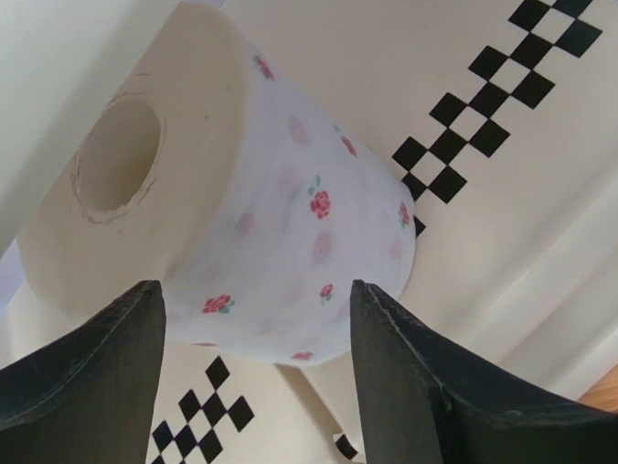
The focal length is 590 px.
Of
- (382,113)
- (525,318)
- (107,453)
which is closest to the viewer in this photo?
(107,453)

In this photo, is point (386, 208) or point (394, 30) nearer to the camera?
point (386, 208)

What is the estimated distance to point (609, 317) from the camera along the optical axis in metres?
0.389

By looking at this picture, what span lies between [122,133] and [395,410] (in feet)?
0.454

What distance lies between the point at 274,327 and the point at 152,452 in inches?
5.47

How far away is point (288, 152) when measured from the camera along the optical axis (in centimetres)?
18.3

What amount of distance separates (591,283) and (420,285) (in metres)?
0.205

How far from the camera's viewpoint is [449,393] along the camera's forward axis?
0.079m

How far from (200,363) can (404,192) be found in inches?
5.26

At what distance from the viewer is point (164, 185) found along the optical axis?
0.171m

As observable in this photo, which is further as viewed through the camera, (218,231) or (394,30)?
(394,30)

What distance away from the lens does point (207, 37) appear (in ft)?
0.585

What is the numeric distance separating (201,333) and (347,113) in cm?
14.6

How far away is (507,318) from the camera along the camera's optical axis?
0.232 m

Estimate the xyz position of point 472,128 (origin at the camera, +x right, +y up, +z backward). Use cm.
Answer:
(6.8, 4.4, -25.5)

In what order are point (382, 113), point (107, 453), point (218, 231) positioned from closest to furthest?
point (107, 453), point (218, 231), point (382, 113)

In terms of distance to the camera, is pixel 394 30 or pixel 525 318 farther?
pixel 394 30

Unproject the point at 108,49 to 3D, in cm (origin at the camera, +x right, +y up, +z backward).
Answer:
(-2.7, 2.5, -7.8)

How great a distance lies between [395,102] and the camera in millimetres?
281

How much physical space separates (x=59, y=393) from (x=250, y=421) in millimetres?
205

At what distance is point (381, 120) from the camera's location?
0.925 ft

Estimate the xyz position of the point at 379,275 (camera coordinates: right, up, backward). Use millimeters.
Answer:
(27, -17, -234)

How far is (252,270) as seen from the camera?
184 mm
